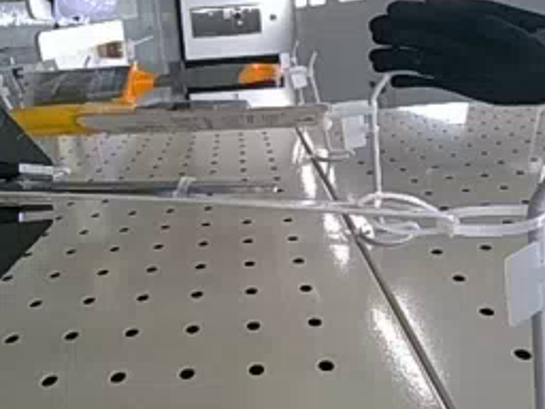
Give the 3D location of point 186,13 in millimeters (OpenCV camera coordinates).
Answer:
(-959, -2118, 4995)

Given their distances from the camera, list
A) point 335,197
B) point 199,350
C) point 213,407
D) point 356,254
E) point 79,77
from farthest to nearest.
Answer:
point 79,77, point 335,197, point 356,254, point 199,350, point 213,407

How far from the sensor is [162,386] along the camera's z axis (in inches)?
7.37

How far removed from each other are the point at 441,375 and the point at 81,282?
192 millimetres

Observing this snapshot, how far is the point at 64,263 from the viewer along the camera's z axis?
28.3 cm

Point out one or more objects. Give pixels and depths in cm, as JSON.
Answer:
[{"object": "hook", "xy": [541, 352], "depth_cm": 13.2}]

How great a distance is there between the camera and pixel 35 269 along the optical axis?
0.28 meters

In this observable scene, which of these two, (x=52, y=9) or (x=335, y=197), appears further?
(x=52, y=9)

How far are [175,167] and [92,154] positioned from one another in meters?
0.13

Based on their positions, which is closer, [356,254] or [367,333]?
[367,333]

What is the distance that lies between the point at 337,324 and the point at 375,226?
0.10m

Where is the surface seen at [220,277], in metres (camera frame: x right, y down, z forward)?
(-0.030, 0.041, 0.262)

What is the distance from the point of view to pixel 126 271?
0.891ft

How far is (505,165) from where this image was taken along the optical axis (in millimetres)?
409

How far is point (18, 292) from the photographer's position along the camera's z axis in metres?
0.25

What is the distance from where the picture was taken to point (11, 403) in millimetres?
179

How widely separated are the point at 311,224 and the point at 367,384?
14.5 centimetres

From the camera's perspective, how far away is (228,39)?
5.05 metres
